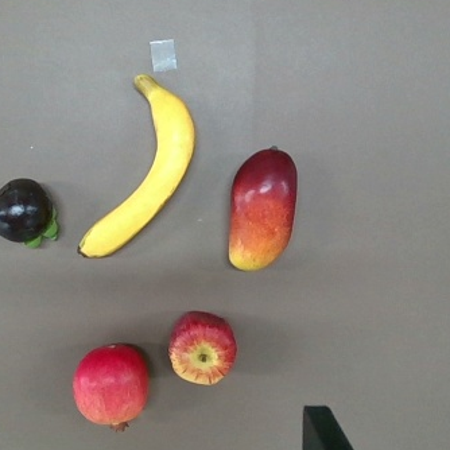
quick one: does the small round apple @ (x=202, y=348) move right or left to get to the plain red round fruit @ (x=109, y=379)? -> Left
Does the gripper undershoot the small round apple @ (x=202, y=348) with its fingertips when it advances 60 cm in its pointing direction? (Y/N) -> N
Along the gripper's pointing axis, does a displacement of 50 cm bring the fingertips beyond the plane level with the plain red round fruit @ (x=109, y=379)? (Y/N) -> Y
